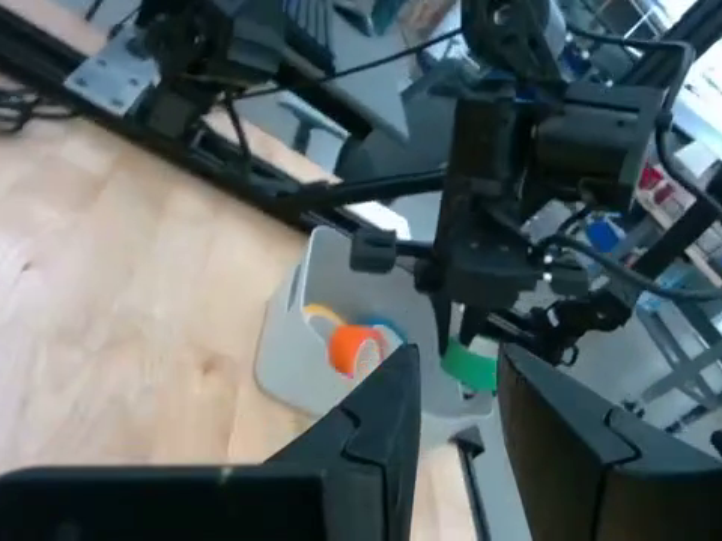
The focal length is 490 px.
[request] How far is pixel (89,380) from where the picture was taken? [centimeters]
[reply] 31.1 centimeters
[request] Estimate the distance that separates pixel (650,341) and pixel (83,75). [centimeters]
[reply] 388.9 centimeters
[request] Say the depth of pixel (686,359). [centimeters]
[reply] 311.7 centimeters
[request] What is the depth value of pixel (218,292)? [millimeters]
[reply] 425 millimeters
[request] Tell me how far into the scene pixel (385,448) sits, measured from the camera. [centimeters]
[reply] 6.2 centimeters
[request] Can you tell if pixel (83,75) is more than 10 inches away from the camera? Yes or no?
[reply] yes
